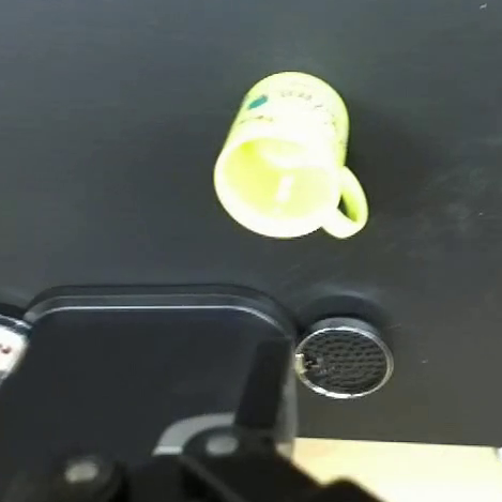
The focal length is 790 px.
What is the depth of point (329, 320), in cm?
73.2
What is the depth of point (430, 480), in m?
0.873
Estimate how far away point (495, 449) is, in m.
0.886
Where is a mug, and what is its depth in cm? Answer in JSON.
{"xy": [290, 193], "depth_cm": 57.3}
